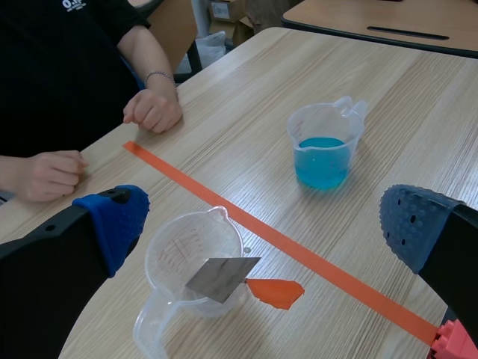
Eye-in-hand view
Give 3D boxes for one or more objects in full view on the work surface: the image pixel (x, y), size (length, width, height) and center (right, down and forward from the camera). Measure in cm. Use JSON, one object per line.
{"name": "clear plastic measuring cup", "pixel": [324, 137], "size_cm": [11.3, 9.3, 8.5], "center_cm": [12.5, -4.3, 39.7]}

